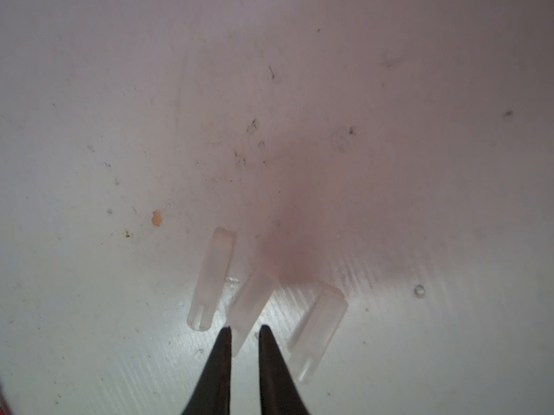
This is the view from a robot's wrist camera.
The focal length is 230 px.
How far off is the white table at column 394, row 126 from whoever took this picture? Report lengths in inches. 4 in
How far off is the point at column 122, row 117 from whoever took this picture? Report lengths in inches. 4 in
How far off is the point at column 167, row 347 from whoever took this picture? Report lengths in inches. 5 in
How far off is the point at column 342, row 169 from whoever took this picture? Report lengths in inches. 4 in
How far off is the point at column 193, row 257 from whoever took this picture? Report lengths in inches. 5 in
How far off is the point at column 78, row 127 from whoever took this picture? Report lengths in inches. 4 in
